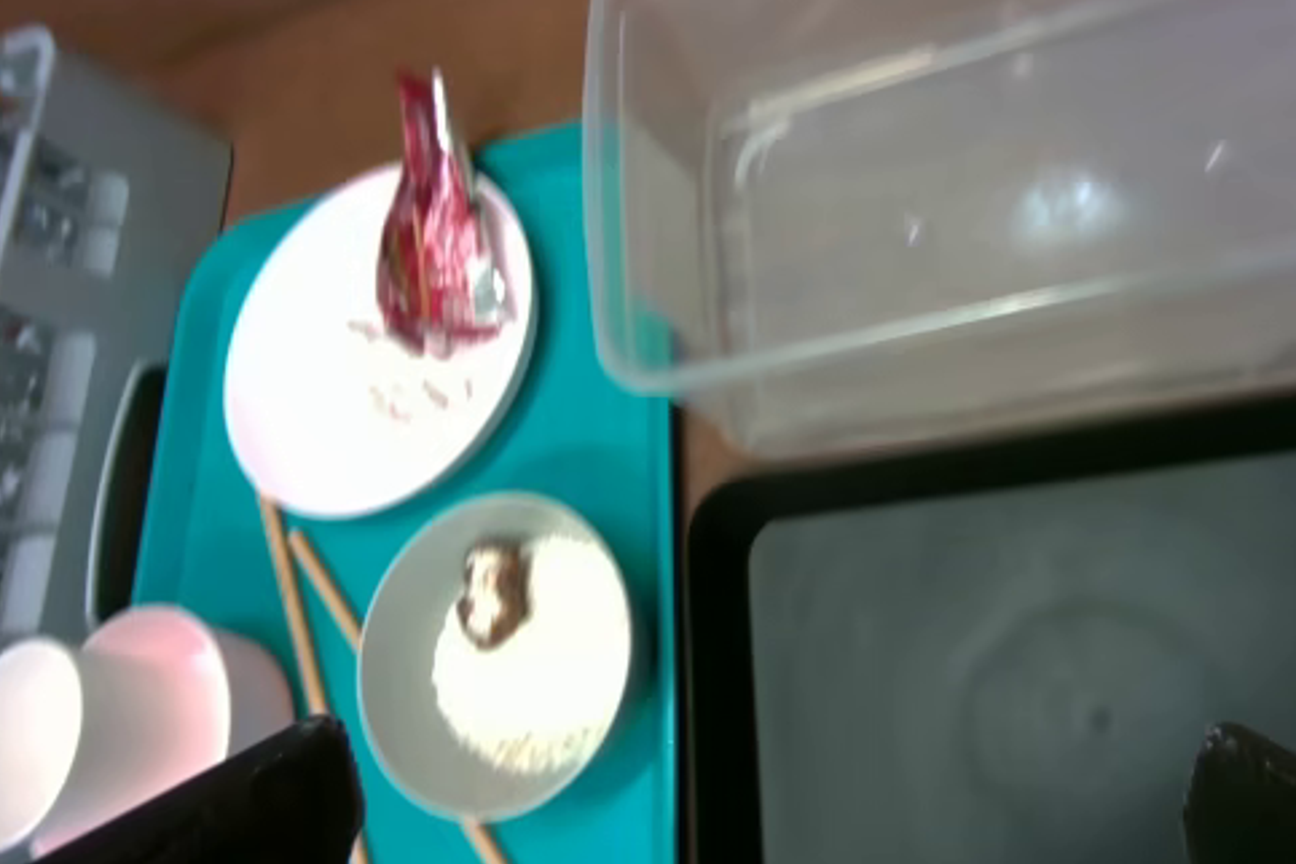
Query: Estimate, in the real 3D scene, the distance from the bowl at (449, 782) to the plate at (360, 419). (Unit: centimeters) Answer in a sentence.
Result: Taking depth into account, the bowl at (449, 782) and the plate at (360, 419) are 19.4 centimeters apart.
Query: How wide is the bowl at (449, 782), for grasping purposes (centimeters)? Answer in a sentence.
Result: The width of the bowl at (449, 782) is 11.0 centimeters.
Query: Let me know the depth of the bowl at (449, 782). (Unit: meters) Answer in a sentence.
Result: From the viewpoint of this photo, the bowl at (449, 782) is 0.331 meters away.
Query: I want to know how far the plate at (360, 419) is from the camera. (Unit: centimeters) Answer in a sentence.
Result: From the lens, the plate at (360, 419) is about 43.5 centimeters away.
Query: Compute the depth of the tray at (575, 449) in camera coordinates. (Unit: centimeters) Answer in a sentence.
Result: Looking through the camera, the tray at (575, 449) is about 39.6 centimeters away.
